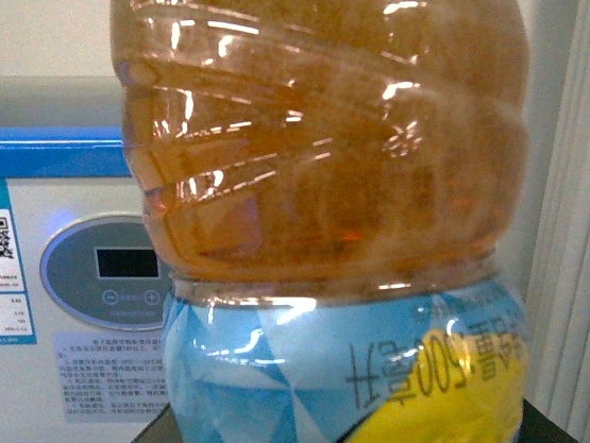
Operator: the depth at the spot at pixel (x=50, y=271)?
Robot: About 10.0 in
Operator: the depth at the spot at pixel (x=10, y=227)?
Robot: About 9.8 in
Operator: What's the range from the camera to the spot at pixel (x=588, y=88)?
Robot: About 21.7 in
